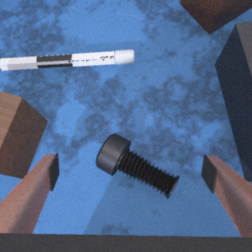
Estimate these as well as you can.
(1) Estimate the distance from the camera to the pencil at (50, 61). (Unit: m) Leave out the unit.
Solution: 0.194
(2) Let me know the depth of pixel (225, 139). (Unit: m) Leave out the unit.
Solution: 0.180
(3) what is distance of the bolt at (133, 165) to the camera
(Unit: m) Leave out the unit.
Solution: 0.159
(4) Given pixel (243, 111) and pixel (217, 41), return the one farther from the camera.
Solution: pixel (217, 41)
